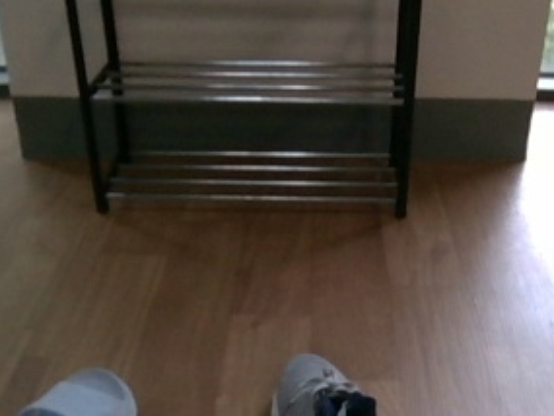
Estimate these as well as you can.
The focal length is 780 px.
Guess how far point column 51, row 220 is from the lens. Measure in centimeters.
127.8 centimeters.
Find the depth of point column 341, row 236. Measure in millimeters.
1220 millimeters.
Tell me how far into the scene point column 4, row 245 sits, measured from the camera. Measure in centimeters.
120.3 centimeters.
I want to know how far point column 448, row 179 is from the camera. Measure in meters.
1.412 meters.
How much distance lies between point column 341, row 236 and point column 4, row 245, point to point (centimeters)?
51.9 centimeters.
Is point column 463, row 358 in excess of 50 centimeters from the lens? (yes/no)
Yes.
